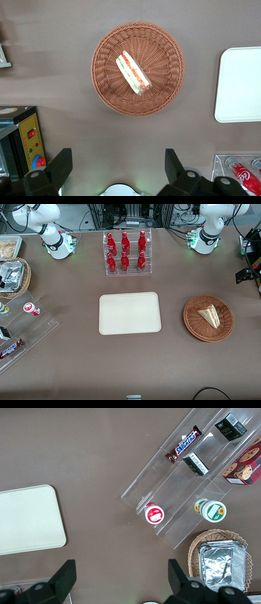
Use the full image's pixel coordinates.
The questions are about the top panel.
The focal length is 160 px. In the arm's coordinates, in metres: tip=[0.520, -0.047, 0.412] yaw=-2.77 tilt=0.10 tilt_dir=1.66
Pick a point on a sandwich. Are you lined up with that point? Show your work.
Sandwich: pixel (133, 72)
Going straight down, the gripper lands at: (130, 84)
Gap right in the image ≈ 0.011 m
Gap up in the image ≈ 0.051 m
Image right, in the arm's axes = (cos(yaw), sin(yaw)) = (cos(-2.77), sin(-2.77)) = (-0.932, -0.363)
Image up, in the arm's axes = (-sin(yaw), cos(yaw)) = (0.363, -0.932)
Move = gap right · image right + gap up · image up = 0.011 · (-0.932, -0.363) + 0.051 · (0.363, -0.932) = (0.008, -0.052) m
New position = tip + move = (0.520, -0.047) + (0.008, -0.052) = (0.528, -0.099) m
Length of the move = √(0.008² + (-0.052)²) = 0.053 m
Lined up (within 0.02 m)? 0.053 ≥ 0.02, so no
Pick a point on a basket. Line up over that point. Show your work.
Basket: pixel (107, 87)
Going straight down, the gripper lands at: (130, 84)
Gap right in the image ≈ -0.081 m
Gap up in the image ≈ -0.007 m
Image right, in the arm's axes = (cos(yaw), sin(yaw)) = (cos(-2.77), sin(-2.77)) = (-0.932, -0.363)
Image up, in the arm's axes = (-sin(yaw), cos(yaw)) = (0.363, -0.932)
Move = gap right · image right + gap up · image up = -0.081 · (-0.932, -0.363) + (-0.007) · (0.363, -0.932) = (0.073, 0.036) m
New position = tip + move = (0.520, -0.047) + (0.073, 0.036) = (0.593, -0.011) m
Length of the move = √(0.073² + 0.036²) = 0.081 m
Already lined up (within 0.02 m)? 0.081 ≥ 0.02, so no
